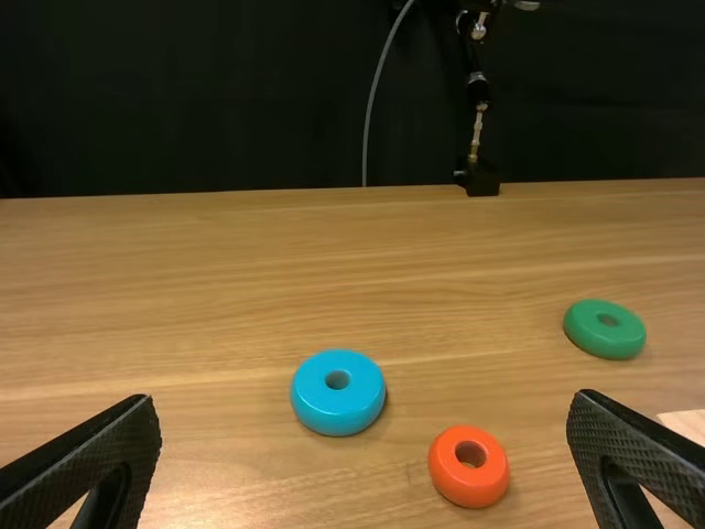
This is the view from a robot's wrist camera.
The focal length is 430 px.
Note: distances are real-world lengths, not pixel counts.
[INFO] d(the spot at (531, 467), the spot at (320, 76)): 22.3 in
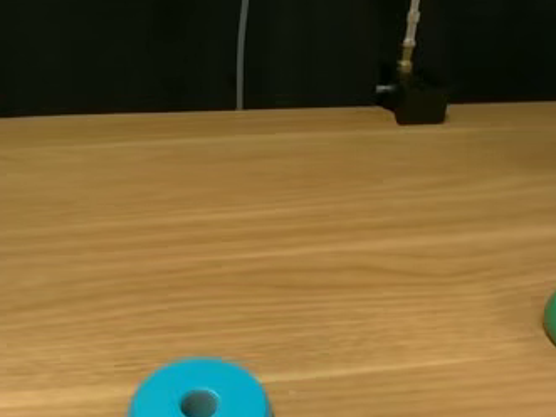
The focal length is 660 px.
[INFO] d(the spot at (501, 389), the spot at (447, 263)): 4.3 in
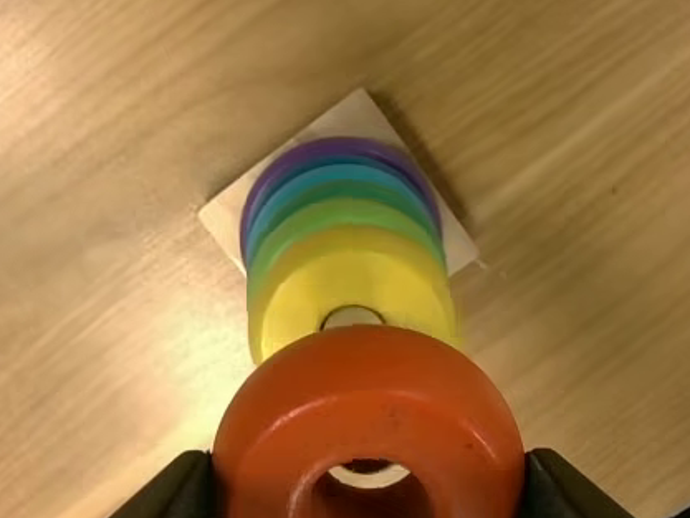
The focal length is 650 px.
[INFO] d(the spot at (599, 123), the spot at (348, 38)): 4.5 in
